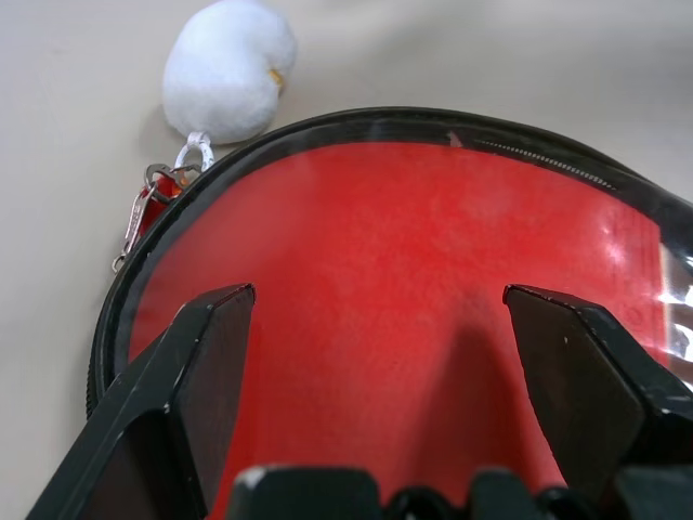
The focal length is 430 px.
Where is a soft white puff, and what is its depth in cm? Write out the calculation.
Location: (232, 56)
Edge pixels: (172, 50), (280, 90)
Apparent size = sqrt((280 - 172)^2 + (90 - 50)^2) = 115 px
Real size ≈ 4.4 cm
Depth = focal length * real size / apparent size = 430 * 4.4 / 115 = 16.5 cm
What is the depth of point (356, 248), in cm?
12.5
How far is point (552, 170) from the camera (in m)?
0.14
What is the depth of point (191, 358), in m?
0.07
